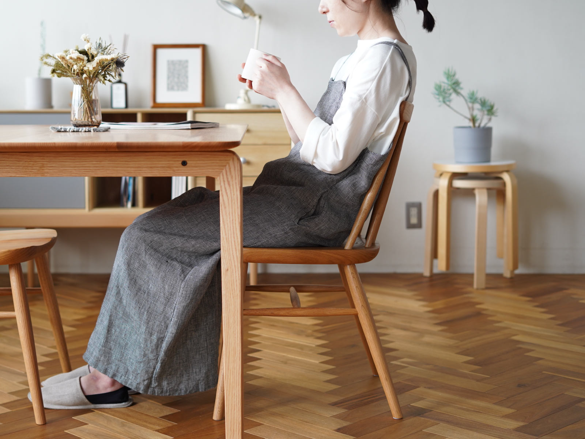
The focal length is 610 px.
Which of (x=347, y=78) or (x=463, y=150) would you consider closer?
(x=347, y=78)

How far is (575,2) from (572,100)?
50 centimetres

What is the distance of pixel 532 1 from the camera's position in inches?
123

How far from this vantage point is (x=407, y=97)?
1412 mm

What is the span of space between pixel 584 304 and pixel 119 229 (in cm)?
229

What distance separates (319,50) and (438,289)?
4.42 ft

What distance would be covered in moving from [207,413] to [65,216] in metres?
1.61

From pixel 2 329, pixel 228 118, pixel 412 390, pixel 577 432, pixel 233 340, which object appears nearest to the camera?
pixel 233 340

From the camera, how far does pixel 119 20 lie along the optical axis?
3.13m

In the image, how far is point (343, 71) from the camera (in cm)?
157

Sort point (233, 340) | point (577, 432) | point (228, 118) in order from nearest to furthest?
1. point (233, 340)
2. point (577, 432)
3. point (228, 118)

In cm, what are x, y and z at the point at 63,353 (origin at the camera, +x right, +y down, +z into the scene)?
(-65, 38, 173)

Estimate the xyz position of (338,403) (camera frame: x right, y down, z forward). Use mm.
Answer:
(121, 486, 1620)

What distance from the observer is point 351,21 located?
1.51m

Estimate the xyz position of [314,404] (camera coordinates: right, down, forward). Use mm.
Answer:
(57, 487, 1611)

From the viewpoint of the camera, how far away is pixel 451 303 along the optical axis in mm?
2635

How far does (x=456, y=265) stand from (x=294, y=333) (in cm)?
137

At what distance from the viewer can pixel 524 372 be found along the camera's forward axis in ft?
6.03

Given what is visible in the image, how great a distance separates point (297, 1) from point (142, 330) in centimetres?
223

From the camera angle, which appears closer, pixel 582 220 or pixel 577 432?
pixel 577 432

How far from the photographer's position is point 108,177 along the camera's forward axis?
3027mm

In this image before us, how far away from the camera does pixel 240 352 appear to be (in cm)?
122
